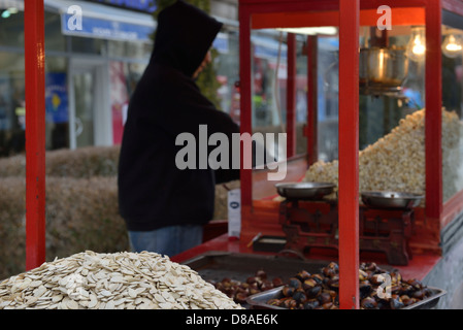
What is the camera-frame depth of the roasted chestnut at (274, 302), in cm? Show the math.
Edges: (268, 302), (280, 303)
True size across the view ≈ 4.3 cm
Size in the image = √((280 - 268)² + (303 - 302)²) = 12 px
Focal length ≈ 640 px
Depth = focal length × true size / size in the image = 640 × 4.3 / 12 = 229.3 cm
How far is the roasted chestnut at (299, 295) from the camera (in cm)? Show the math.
Edges: (292, 296), (306, 296)
True size across the view ≈ 5.0 cm
Size in the image = 306 - 292 = 14 px
Depth = focal length × true size / size in the image = 640 × 5.0 / 14 = 228.6 cm
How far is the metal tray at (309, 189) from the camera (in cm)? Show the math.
Edges: (276, 190), (334, 190)
True size across the view ≈ 30.4 cm
Size in the image = 334 - 276 = 58 px
Depth = focal length × true size / size in the image = 640 × 30.4 / 58 = 335.4 cm
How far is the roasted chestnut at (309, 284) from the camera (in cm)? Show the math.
Edges: (302, 284), (316, 284)
True size across the view ≈ 5.1 cm
Size in the image = 316 - 302 = 14 px
Depth = focal length × true size / size in the image = 640 × 5.1 / 14 = 233.1 cm
